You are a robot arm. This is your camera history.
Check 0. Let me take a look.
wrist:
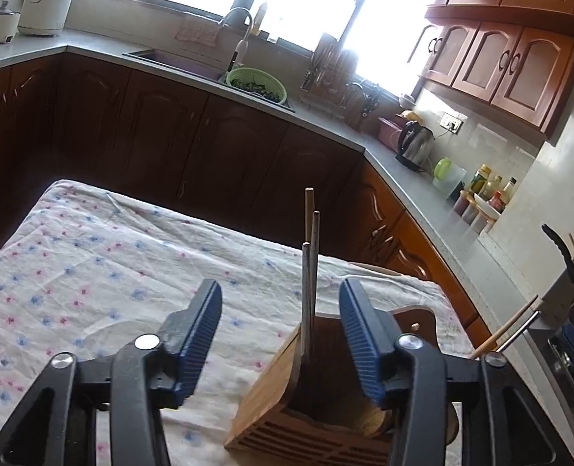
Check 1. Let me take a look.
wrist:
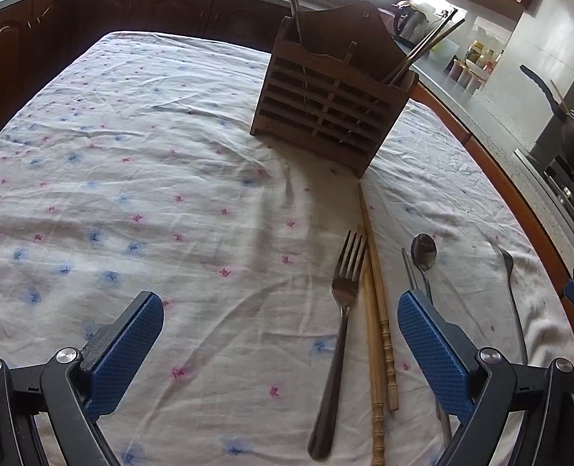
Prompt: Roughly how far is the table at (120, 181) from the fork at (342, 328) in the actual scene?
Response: about 8.3 inches

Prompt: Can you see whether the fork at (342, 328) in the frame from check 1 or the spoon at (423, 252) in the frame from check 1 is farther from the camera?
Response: the spoon

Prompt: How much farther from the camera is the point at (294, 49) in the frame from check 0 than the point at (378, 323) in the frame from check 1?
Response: 50.5 inches

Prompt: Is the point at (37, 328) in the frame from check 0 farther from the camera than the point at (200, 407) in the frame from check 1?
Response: yep

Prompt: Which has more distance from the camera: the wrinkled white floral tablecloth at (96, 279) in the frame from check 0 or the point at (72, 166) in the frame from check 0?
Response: the point at (72, 166) in the frame from check 0

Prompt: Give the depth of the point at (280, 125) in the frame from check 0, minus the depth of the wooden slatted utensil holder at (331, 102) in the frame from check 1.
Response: 36.0 inches

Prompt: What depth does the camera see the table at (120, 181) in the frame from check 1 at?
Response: about 8.9 inches

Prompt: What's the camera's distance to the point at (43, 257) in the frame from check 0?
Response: about 10.7 inches

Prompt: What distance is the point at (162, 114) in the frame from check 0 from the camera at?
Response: about 43.8 inches

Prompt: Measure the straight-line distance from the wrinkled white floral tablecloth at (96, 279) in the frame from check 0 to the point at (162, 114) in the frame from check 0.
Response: about 40.5 inches

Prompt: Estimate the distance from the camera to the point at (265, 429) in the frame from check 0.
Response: about 7.1 inches

